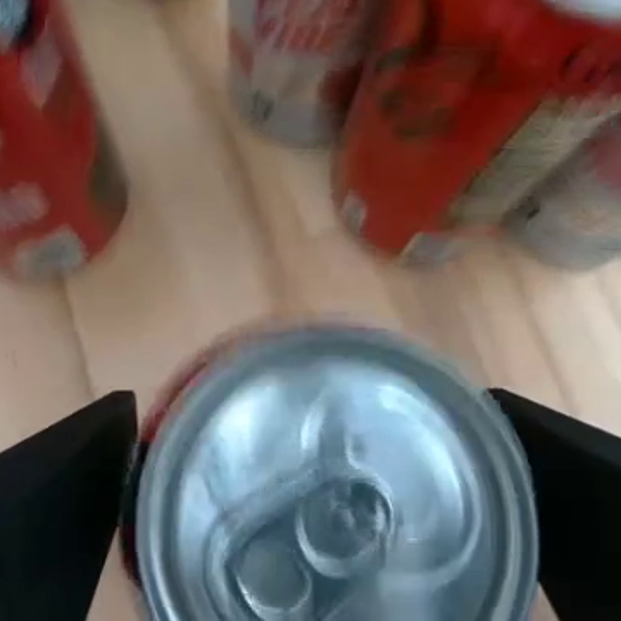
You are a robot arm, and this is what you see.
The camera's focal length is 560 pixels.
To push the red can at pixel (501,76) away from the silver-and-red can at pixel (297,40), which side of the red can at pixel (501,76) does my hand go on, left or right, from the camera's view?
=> Left.
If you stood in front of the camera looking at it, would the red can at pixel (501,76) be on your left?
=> Yes.
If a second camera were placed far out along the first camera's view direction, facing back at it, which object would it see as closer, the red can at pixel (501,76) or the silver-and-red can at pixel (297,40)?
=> The silver-and-red can.
